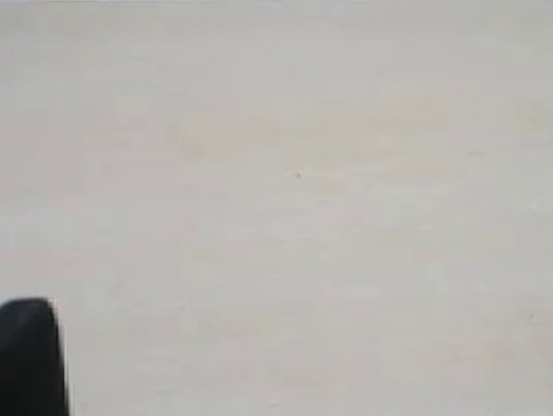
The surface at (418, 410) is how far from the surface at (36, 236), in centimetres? approximately 19.9 centimetres
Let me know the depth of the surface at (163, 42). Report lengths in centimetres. approximately 64.7 centimetres
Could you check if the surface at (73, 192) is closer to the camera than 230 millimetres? no
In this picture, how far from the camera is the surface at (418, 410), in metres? approximately 0.381 metres
